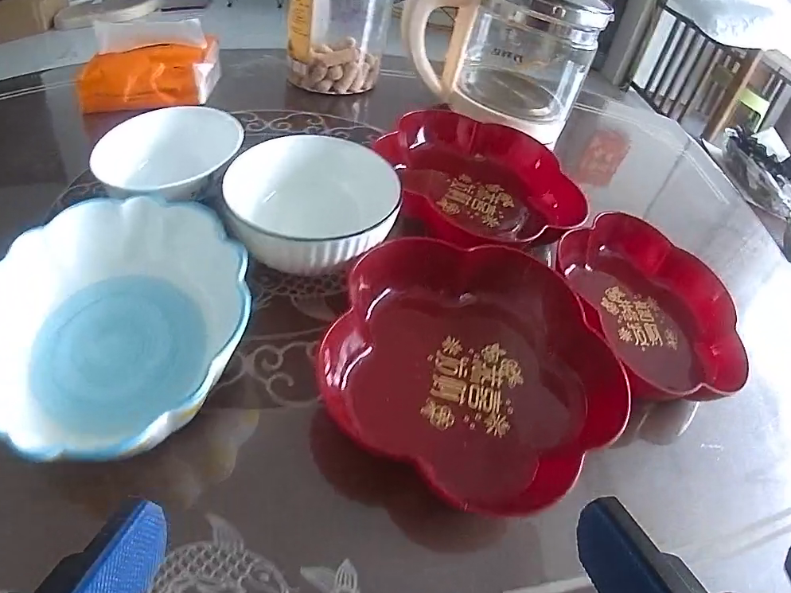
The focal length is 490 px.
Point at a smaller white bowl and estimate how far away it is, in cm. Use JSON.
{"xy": [306, 201], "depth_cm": 32.0}
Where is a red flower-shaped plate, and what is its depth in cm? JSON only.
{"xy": [465, 367], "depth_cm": 29.0}
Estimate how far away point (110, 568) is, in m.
0.08
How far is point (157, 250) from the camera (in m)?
0.28
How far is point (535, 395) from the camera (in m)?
0.28
